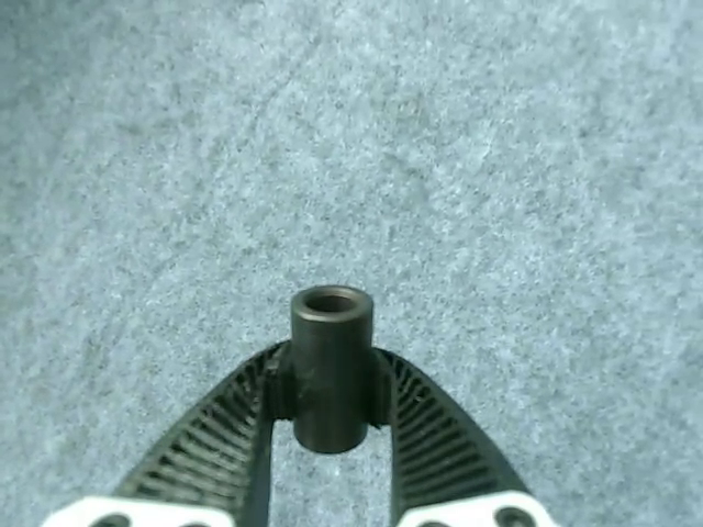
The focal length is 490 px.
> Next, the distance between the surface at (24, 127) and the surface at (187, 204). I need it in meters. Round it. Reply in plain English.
The actual distance between the surface at (24, 127) and the surface at (187, 204) is close to 0.09 m.
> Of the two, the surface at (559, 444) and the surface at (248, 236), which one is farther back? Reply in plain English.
Comparing the surface at (248, 236) and the surface at (559, 444), the more distant object is the surface at (248, 236).
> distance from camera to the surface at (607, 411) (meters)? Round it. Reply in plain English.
Looking through the camera, the surface at (607, 411) is about 0.16 m away.
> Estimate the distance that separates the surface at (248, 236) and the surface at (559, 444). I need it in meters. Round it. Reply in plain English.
Taking depth into account, the surface at (248, 236) and the surface at (559, 444) are 0.13 m apart.
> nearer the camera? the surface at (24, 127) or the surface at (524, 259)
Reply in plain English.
Of the surface at (24, 127) and the surface at (524, 259), the lower depth value goes to the surface at (524, 259).
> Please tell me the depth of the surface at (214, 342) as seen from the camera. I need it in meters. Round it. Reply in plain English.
The scene depth at the surface at (214, 342) is 0.19 m.
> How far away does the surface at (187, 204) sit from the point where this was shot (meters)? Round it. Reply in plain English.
Along the camera's viewing axis, the surface at (187, 204) is 0.20 m out.
